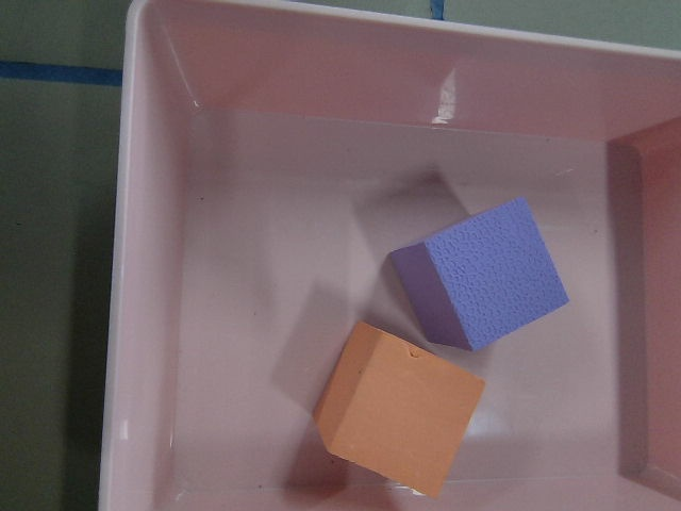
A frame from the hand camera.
[INFO] the spot at pixel (118, 118) depth value (centimeters): 28.7
[INFO] depth at the spot at pixel (172, 289) (centimeters): 26.5
[INFO] 3D distance between the spot at pixel (525, 96) and the spot at pixel (54, 303) (centimeters): 28.7
[INFO] the spot at pixel (422, 429) distance from lens (centimeters): 24.4
[INFO] spatial distance the spot at pixel (246, 393) to the spot at pixel (422, 429) (centimeters): 10.5
[INFO] Distance (the spot at pixel (118, 118), the spot at pixel (172, 289)) (centimeters): 10.7
